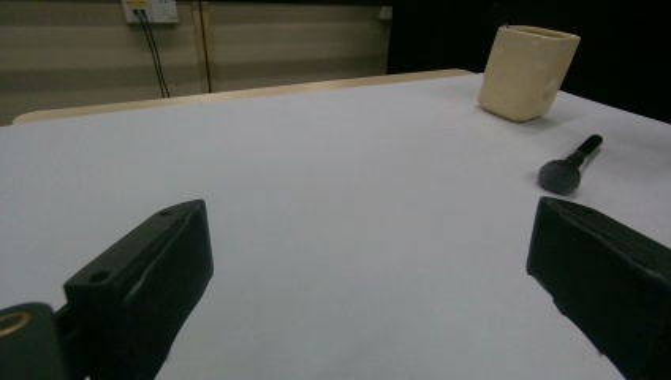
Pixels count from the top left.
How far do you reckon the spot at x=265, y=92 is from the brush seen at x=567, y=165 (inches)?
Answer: 16.5
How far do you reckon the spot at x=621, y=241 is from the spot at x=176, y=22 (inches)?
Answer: 60.6
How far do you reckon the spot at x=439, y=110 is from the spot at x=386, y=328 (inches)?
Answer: 14.4
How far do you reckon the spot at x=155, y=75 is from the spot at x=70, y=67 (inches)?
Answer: 10.5
